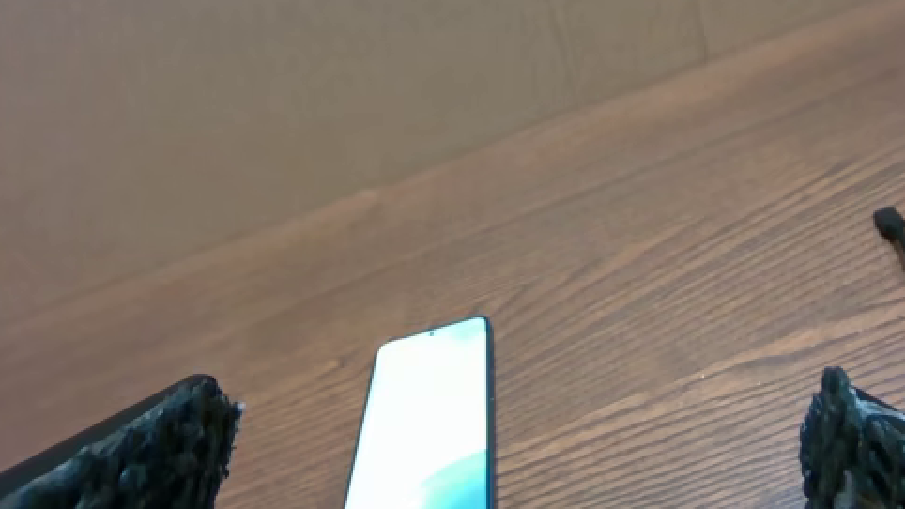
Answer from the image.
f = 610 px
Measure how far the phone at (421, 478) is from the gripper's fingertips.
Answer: About 22.9 cm.
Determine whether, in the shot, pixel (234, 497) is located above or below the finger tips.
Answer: Below.
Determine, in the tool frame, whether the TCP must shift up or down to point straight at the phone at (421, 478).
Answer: Down.
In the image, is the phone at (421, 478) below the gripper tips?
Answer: Yes.
